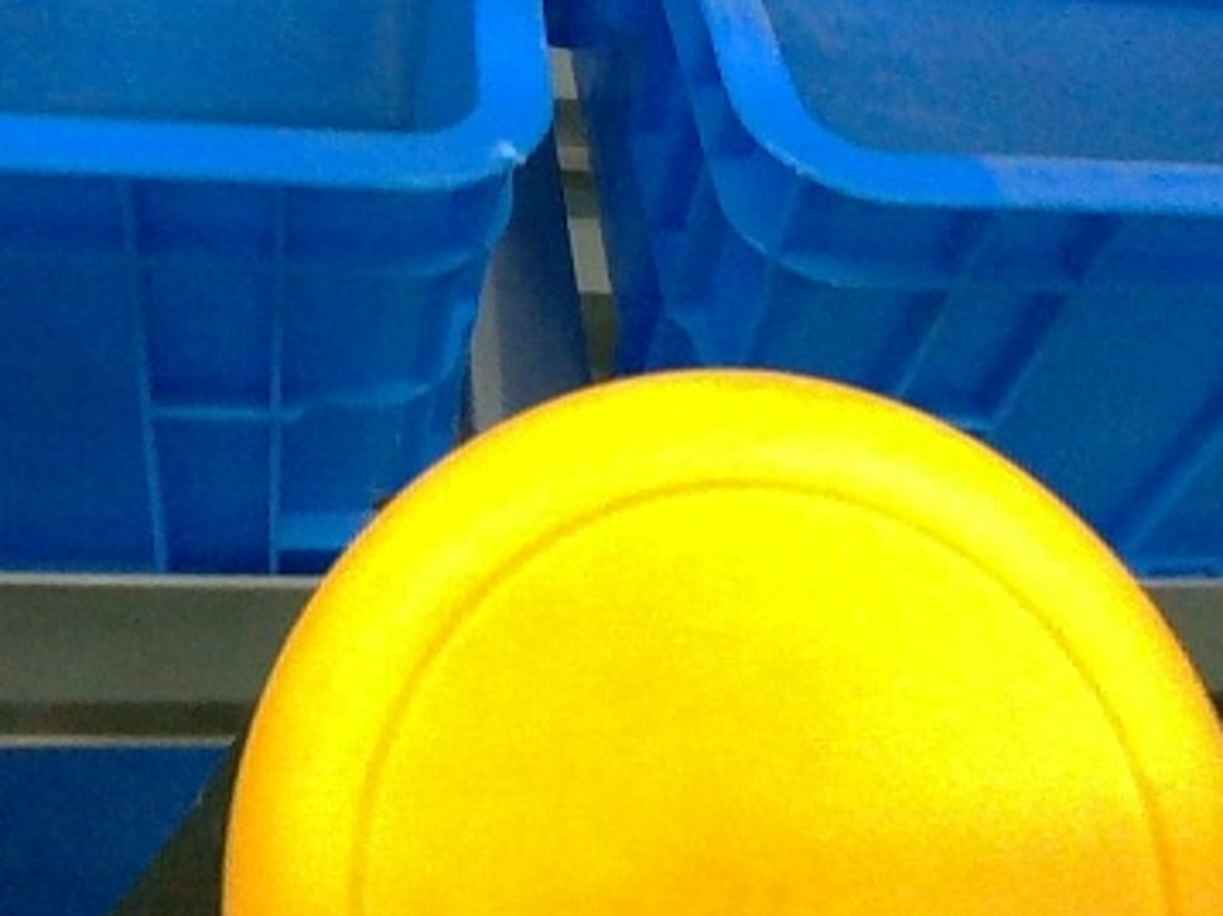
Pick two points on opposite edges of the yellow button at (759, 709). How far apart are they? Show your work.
True size ~ 5.6 cm
Endpoints: (257, 709), (1214, 709)
Apparent size = 1214 - 257 = 957 px
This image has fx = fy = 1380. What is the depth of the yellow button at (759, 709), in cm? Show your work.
Depth = focal length * true size / apparent size = 1380 * 5.6 / 957 = 8.1 cm
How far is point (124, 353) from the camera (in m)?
0.287
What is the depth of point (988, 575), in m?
0.080
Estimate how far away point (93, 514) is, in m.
0.330
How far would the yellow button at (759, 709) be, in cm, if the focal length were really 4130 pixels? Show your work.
Depth = focal length * true size / apparent size = 4130 * 5.6 / 957 = 24.2 cm
